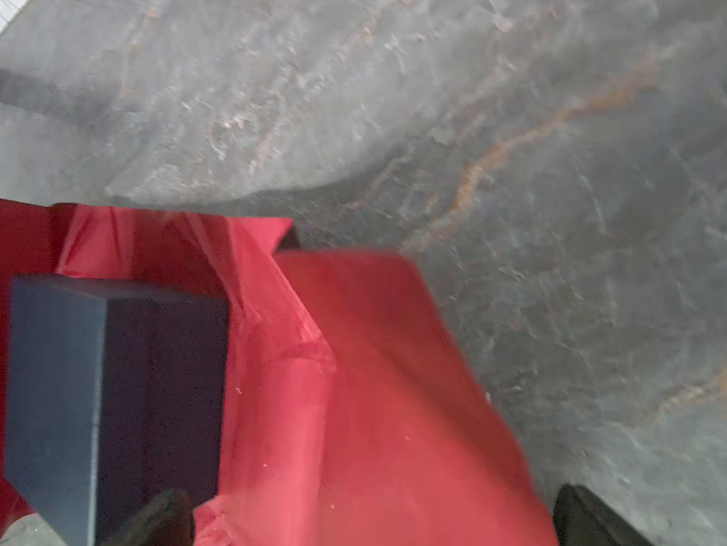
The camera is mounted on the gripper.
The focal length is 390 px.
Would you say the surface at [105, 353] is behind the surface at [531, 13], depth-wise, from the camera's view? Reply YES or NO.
YES.
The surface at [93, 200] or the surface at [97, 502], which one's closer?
The surface at [97, 502].
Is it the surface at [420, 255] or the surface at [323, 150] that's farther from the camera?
The surface at [323, 150].
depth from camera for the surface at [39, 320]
23.8cm.
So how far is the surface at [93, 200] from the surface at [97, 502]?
26.9cm.
